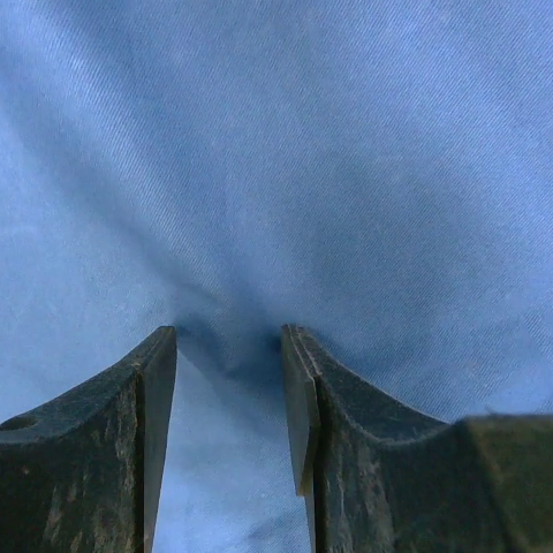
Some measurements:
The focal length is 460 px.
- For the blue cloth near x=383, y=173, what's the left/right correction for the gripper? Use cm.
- That's 4.3 cm to the right.
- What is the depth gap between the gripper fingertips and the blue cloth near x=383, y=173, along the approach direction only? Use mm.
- About 17 mm.
